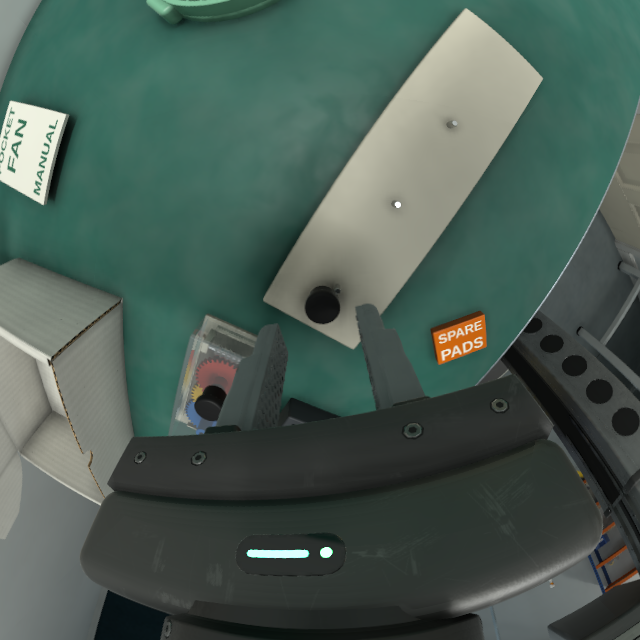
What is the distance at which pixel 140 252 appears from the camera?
18.2 cm

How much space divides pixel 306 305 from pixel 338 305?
0.019 metres

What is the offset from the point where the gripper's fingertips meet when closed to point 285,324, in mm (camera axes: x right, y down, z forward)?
(-25, -2, 57)

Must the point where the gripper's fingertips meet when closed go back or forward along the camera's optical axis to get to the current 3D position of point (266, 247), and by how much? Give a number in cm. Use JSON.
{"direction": "forward", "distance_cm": 3.1}

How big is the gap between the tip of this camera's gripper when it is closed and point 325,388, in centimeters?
9.9

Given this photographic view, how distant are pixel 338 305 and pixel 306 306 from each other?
1.9 centimetres

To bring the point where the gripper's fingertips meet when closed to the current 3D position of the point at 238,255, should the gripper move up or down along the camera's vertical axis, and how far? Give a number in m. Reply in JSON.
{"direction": "up", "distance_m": 0.049}

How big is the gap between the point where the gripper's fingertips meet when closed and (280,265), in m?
0.062

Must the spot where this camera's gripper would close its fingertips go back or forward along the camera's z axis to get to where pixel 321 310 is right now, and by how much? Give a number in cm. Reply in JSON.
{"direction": "forward", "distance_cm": 2.3}

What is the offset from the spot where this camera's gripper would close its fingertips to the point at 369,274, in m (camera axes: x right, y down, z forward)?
(0.032, -0.035, 0.031)

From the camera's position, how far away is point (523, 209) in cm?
16.6

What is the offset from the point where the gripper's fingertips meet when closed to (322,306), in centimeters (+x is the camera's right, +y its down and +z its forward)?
(0.1, -1.4, 2.2)

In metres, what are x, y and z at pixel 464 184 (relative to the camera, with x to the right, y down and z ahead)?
(0.092, -0.086, 0.154)

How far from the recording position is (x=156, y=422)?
265mm

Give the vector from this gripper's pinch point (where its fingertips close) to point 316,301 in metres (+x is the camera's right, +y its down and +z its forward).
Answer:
(-0.002, -0.017, 0.020)

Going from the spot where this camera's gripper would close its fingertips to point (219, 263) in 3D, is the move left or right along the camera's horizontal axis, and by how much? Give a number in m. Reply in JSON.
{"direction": "left", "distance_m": 0.069}

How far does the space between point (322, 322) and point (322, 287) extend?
0.074 feet

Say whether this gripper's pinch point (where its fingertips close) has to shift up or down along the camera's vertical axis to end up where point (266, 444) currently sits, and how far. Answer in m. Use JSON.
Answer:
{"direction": "down", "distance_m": 0.023}

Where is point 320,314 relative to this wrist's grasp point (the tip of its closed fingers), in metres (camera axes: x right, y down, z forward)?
(0.000, -0.009, 0.024)

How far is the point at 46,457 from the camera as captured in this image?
0.214 meters
